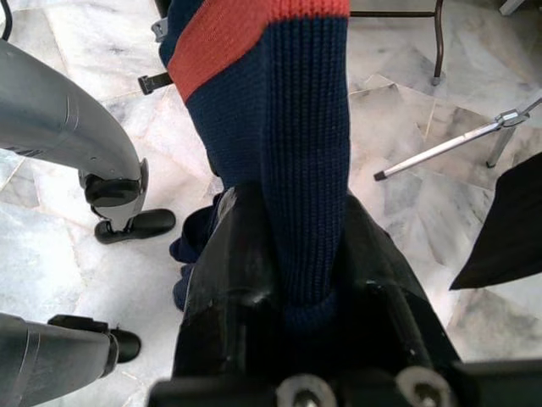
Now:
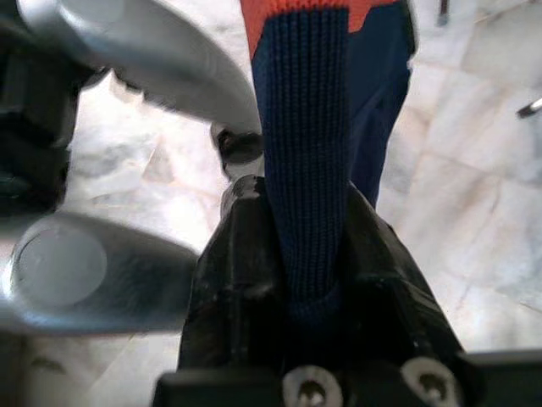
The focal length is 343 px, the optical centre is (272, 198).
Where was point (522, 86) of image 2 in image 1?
[378, 155]
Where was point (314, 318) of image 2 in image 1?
on the gripper
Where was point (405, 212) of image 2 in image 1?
hidden
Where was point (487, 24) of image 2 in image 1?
[357, 97]
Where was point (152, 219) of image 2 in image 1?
[3, 247]
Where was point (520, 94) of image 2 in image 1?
[376, 161]
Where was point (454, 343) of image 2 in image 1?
on the gripper
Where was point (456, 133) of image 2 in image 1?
hidden
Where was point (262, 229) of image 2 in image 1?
on the gripper
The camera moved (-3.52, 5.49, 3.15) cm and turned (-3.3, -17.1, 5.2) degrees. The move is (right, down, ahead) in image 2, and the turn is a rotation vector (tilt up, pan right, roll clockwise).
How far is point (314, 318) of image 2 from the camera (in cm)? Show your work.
In image 1: it moves with the camera, so can't triangulate
Estimated depth: about 6.0 cm
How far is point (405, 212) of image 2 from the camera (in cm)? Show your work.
In image 1: hidden, so can't triangulate
Estimated depth: about 87.3 cm
